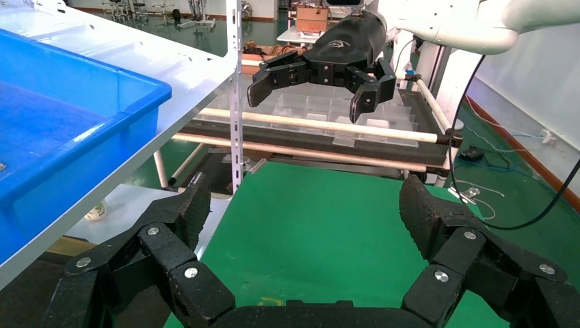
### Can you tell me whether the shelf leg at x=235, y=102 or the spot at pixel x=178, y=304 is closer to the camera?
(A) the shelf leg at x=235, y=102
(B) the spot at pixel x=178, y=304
B

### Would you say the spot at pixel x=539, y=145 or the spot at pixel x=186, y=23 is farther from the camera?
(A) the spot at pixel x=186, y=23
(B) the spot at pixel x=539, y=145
A

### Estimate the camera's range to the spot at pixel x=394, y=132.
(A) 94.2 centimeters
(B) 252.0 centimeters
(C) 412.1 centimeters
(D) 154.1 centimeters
A

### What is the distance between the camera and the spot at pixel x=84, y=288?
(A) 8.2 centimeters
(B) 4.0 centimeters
A

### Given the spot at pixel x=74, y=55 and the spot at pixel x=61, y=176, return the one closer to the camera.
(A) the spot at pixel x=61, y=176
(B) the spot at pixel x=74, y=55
A

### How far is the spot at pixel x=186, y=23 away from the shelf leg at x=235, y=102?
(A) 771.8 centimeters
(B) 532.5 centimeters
B

